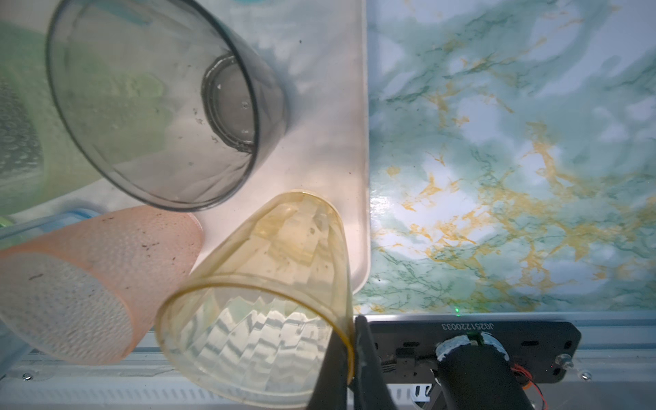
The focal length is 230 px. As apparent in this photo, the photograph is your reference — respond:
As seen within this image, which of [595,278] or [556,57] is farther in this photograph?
[595,278]

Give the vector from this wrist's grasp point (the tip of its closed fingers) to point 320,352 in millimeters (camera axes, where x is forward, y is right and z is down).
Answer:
(23, -11, 22)

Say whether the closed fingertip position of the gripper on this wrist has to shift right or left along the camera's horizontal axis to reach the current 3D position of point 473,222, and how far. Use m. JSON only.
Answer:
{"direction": "right", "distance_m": 0.104}

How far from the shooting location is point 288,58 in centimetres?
14.5

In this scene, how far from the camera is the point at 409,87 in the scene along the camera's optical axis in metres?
0.151

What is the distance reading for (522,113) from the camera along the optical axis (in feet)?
0.507

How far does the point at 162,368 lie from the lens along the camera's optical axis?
0.805 ft

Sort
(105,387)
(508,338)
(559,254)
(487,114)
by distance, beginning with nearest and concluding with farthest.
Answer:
(487,114), (559,254), (508,338), (105,387)

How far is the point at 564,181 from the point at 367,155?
14.7 cm

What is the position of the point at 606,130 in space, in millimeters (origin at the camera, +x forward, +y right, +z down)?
(156, 182, -45)

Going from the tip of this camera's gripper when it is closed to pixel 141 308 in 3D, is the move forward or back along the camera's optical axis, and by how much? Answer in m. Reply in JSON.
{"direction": "forward", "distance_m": 0.026}

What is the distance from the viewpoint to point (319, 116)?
6.18 inches

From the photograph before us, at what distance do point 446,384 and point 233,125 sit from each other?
256mm

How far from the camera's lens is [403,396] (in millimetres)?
243

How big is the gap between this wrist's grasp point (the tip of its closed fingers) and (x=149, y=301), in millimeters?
110

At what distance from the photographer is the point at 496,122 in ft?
0.515

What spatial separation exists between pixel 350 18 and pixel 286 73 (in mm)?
49

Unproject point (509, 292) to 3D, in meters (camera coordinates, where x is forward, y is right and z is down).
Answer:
(0.205, 0.150, 0.077)

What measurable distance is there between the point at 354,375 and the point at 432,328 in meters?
0.178

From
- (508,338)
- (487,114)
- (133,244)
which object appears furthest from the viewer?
(508,338)

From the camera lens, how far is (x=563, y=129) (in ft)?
0.515

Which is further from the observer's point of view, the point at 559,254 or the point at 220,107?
the point at 559,254

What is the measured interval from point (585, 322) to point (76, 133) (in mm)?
374

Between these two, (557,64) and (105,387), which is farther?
(105,387)

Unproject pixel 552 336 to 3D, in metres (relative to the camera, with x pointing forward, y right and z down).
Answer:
(0.211, 0.195, 0.118)

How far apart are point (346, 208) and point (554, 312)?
0.215m

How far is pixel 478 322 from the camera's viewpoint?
21.6cm
